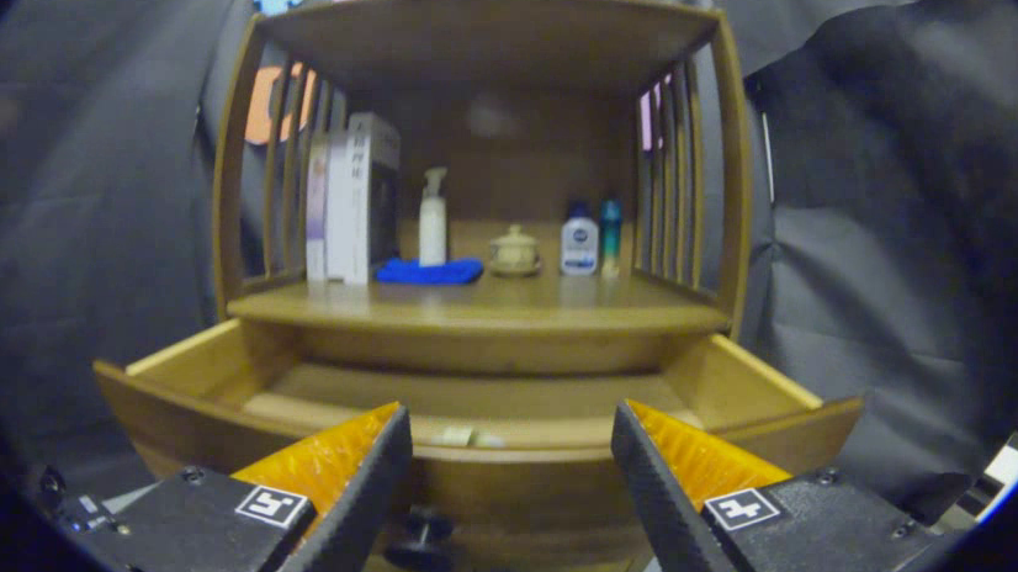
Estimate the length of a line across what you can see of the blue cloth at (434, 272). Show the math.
Real size ≈ 15.4 cm
Edges: (376, 273), (482, 272)
Size in the image = √((482 − 376)² + (273 − 272)²) = 106 px
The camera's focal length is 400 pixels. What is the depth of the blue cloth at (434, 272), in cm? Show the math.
Depth = focal length × real size / size in the image = 400 × 15.4 / 106 = 58.1 cm
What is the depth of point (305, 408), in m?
0.35
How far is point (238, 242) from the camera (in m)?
0.36
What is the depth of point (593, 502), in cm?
17.0
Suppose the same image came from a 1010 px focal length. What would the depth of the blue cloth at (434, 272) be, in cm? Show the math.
Depth = focal length × real size / size in the image = 1010 × 15.4 / 106 = 146.7 cm
